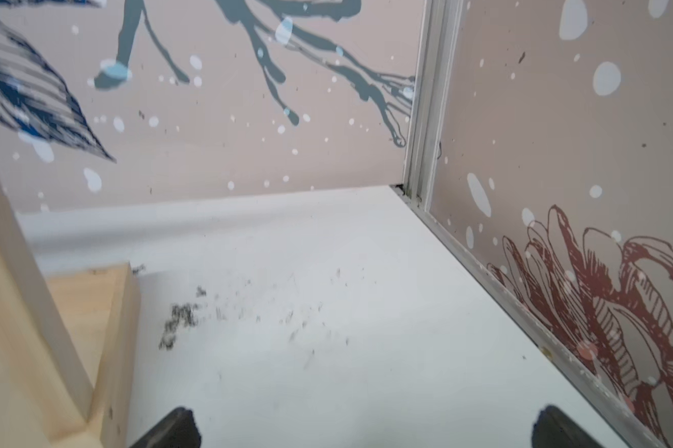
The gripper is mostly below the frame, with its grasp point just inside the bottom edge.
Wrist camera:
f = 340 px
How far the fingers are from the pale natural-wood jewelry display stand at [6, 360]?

The gap is 15.6 centimetres.

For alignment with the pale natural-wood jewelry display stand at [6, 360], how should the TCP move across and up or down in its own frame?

It's 14.9 centimetres to the left and 2.1 centimetres down.

